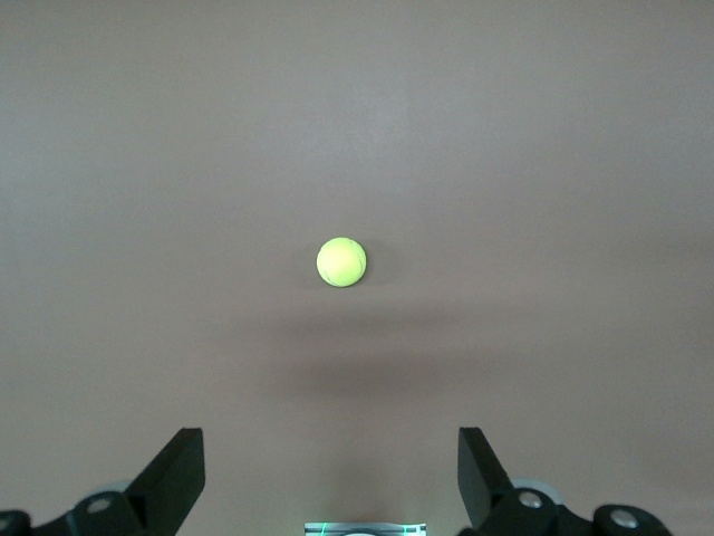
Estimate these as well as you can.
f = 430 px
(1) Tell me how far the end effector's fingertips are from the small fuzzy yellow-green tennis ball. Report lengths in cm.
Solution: 41.4
